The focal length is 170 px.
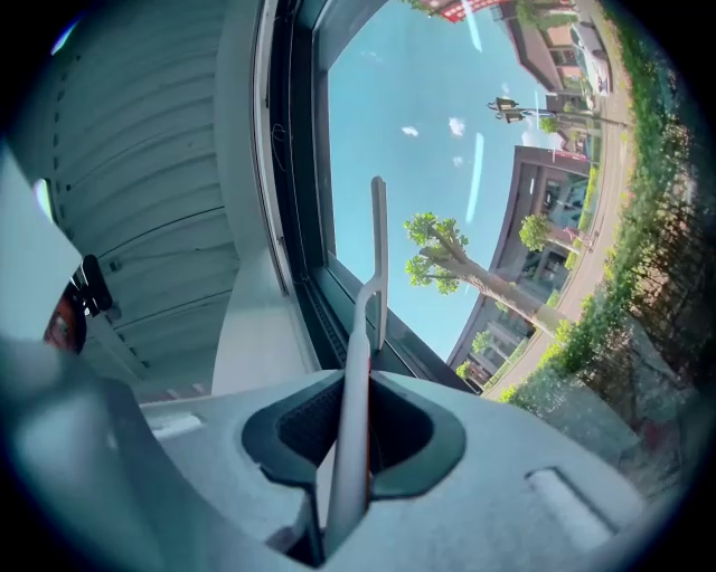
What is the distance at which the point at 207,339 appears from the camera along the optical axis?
130.3 cm

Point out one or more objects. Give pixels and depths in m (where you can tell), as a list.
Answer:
- handle (356, 403): 0.085 m
- blade (379, 258)

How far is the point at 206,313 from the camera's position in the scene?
121.9cm

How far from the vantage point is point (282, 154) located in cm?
29.8

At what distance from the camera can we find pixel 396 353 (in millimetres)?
246

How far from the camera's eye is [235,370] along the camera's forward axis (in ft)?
0.932
